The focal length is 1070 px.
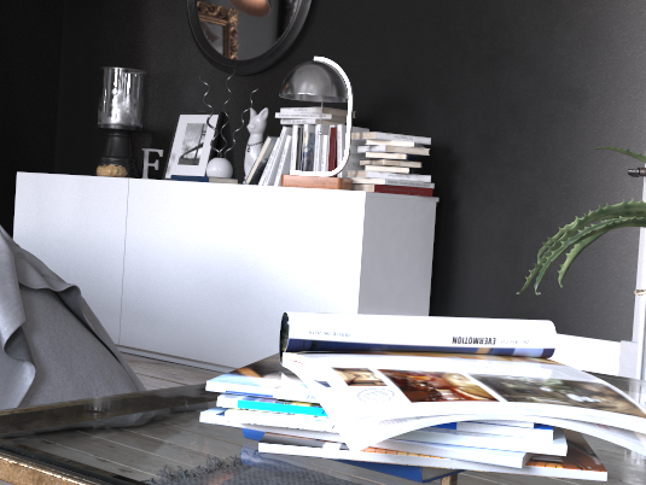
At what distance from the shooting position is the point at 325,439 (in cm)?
101

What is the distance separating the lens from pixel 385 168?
475 cm

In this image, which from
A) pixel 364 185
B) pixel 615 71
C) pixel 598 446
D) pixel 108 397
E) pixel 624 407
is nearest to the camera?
pixel 624 407

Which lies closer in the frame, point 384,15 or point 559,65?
point 559,65

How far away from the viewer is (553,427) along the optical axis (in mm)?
1039

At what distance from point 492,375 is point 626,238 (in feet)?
11.6

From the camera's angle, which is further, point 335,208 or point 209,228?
point 209,228

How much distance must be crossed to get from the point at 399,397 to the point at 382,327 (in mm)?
217

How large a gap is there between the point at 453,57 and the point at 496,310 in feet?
3.91

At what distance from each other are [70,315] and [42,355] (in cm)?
26

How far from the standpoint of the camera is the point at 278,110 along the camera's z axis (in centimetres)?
563

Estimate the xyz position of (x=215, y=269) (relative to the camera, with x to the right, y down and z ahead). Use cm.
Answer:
(-50, 13, 499)

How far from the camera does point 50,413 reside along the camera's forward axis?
48.6 inches

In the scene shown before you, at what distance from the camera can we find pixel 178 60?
6104 millimetres

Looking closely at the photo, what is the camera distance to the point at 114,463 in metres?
1.02

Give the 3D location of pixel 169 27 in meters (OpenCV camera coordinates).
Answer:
(-0.88, -1.24, 6.15)

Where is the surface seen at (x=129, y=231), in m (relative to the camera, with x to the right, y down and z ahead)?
(-0.96, -0.06, 5.36)

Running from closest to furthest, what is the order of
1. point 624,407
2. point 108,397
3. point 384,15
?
point 624,407 → point 108,397 → point 384,15

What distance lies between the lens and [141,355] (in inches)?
212

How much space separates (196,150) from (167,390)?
15.0ft

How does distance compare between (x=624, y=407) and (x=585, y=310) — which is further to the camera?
(x=585, y=310)

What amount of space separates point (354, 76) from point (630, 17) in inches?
56.8

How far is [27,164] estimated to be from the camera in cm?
663
